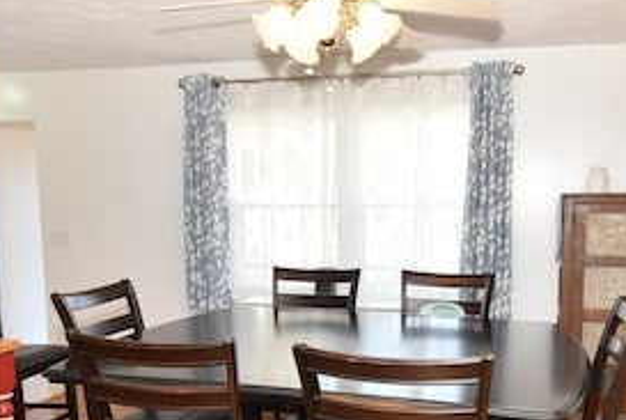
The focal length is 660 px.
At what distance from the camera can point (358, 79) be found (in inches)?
167

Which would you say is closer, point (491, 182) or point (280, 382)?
point (280, 382)

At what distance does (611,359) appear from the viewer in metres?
2.29

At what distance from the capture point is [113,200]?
192 inches

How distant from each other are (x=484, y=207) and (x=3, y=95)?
3717mm

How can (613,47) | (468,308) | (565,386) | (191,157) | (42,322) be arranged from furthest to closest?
1. (42,322)
2. (191,157)
3. (613,47)
4. (468,308)
5. (565,386)

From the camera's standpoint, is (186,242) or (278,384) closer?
(278,384)

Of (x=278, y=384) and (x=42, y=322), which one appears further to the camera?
(x=42, y=322)

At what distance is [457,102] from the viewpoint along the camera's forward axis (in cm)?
406

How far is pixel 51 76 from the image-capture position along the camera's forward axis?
4.98 meters

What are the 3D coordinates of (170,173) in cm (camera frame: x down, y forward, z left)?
(-22, 473, 95)

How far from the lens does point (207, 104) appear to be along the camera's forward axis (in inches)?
177

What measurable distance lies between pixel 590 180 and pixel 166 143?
2782mm

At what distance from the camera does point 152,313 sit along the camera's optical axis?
4797mm

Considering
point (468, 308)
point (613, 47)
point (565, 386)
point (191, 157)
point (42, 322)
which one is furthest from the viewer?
point (42, 322)

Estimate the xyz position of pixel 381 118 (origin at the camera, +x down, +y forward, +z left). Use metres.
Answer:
(-0.55, 4.20, -0.44)

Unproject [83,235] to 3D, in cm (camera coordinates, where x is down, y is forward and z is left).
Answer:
(21, 496, 162)

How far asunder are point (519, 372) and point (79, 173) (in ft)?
12.5

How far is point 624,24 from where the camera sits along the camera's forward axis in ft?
11.1

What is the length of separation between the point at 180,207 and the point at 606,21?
2.91 meters

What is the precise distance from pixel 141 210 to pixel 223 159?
77 centimetres

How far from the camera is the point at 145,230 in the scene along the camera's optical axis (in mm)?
4819

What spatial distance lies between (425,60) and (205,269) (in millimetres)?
1940
